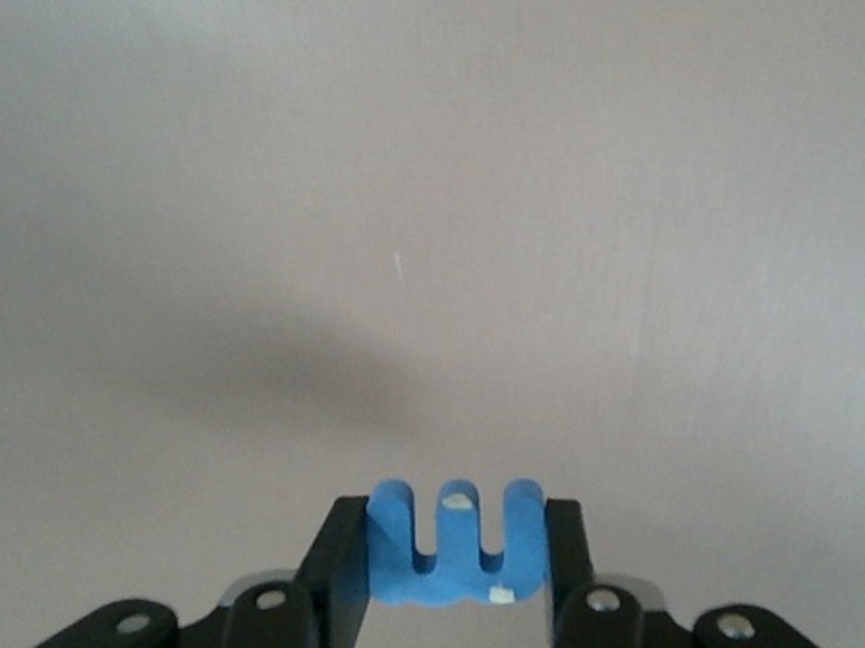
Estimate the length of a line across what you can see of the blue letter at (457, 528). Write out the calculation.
Actual size ≈ 2.4 cm
Opposite edges: (457, 482), (459, 603)
Size in the image = √((459 - 457)² + (603 - 482)²) = 121 px
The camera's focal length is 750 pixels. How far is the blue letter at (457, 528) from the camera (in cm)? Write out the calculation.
Depth = focal length × actual size / size in the image = 750 × 2.4 / 121 = 14.9 cm
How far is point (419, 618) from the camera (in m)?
0.240
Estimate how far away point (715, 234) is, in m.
0.232
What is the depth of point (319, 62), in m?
0.214
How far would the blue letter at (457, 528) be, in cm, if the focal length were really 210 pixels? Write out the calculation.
Depth = focal length × actual size / size in the image = 210 × 2.4 / 121 = 4.2 cm
